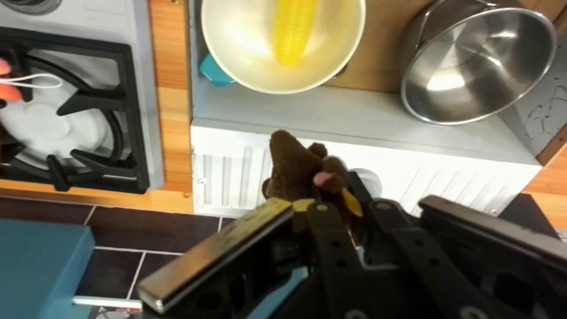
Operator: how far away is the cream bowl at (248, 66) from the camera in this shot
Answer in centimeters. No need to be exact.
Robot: 28 centimeters
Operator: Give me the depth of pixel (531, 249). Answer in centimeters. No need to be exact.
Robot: 10 centimeters
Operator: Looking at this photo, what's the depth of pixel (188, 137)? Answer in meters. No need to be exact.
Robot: 0.28 meters
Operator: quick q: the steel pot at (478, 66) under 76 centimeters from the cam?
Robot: Yes
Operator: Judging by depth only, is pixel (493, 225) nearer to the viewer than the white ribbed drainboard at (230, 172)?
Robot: Yes
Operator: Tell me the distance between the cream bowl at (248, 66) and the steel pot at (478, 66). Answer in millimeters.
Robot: 222 millimeters
